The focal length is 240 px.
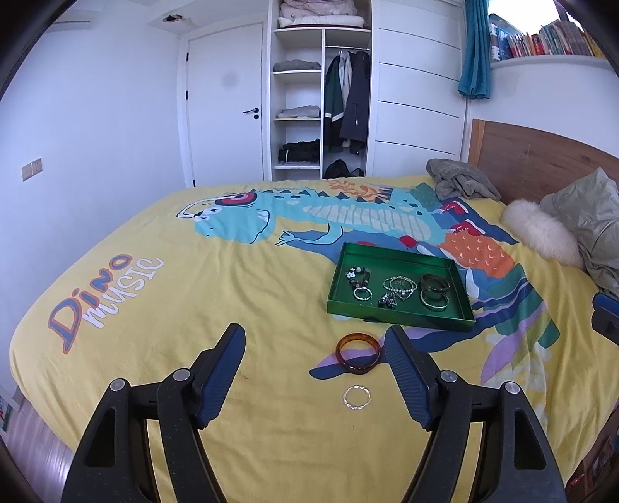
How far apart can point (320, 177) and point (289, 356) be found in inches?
62.39

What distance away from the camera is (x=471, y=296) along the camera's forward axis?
46.5 centimetres

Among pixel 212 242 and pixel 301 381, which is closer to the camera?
pixel 301 381

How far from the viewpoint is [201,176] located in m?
2.253

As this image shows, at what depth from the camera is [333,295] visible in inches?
18.72

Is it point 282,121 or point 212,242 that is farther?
point 282,121

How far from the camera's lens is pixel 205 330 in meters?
0.395

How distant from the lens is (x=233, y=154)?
2.114 metres

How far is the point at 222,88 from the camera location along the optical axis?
5.646 feet

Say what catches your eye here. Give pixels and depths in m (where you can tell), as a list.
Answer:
- green tray (401, 318): 0.413 m
- amber bangle (358, 353)

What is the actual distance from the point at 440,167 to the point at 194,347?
114.5 cm

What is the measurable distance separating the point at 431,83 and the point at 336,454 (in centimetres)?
193.0

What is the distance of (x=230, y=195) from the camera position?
1.053 m

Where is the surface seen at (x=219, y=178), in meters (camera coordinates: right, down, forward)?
(-1.012, -0.905, 2.259)

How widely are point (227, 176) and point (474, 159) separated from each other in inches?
87.69

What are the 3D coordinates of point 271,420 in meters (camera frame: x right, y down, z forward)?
(-0.060, 0.216, 0.274)

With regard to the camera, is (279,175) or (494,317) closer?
(494,317)

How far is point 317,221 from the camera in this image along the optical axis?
0.777 meters
